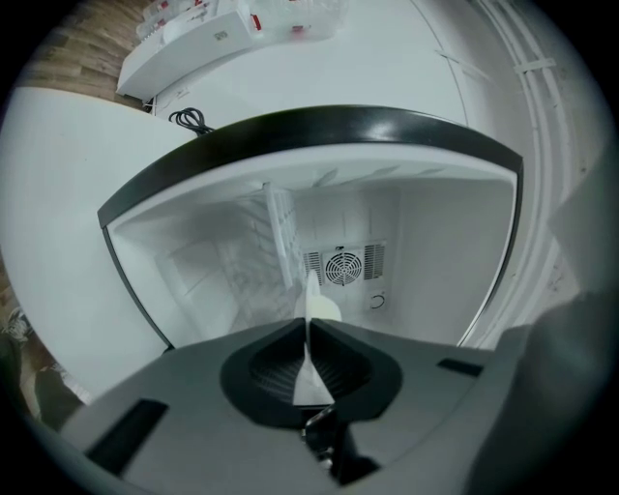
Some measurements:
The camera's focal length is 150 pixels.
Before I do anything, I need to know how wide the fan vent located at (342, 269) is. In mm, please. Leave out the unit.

77

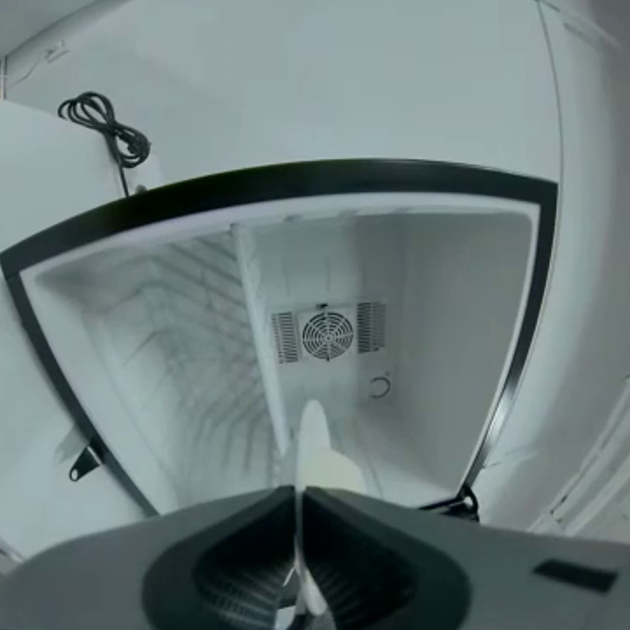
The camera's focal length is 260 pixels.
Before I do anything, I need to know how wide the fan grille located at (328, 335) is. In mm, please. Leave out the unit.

77

